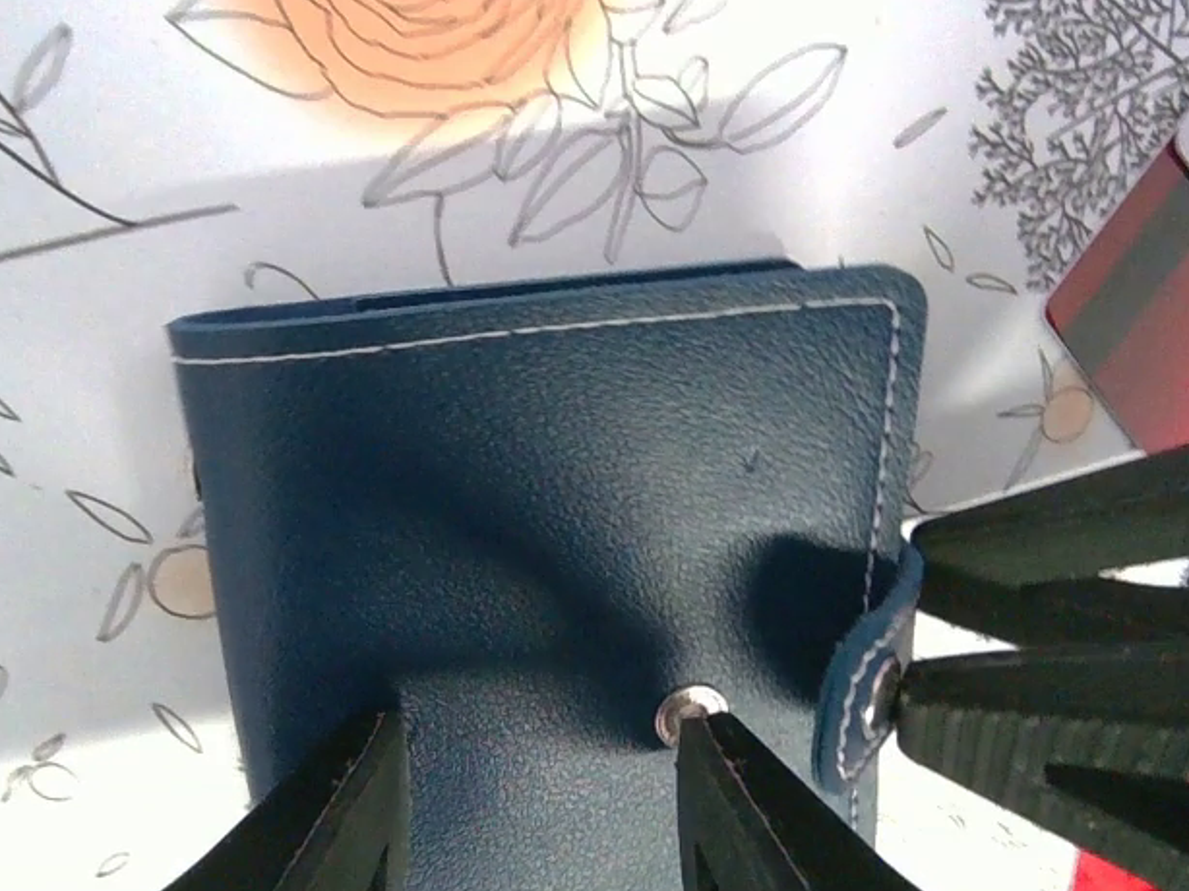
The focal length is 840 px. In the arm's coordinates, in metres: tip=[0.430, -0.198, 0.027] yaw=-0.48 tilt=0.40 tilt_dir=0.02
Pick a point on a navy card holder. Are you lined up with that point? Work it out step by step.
Navy card holder: at (539, 475)
Spot straight below the gripper: (539, 744)
Offset right in the image ≈ 0.000 m
Offset up in the image ≈ 0.033 m
Image right, in the arm's axes = (cos(yaw), sin(yaw)) = (cos(-0.48), sin(-0.48)) = (0.887, -0.462)
Image up, in the arm's axes = (-sin(yaw), cos(yaw)) = (0.462, 0.887)
Move = offset right × image right + offset up × image up = 0.000 × (0.887, -0.462) + 0.033 × (0.462, 0.887) = (0.015, 0.029) m
Goal = tip + move = (0.430, -0.198) + (0.015, 0.029) = (0.445, -0.169) m
Length of the move = √(0.015² + 0.029²) = 0.033 m
Lined up (within 0.02 m)? 0.033 ≥ 0.02, so no
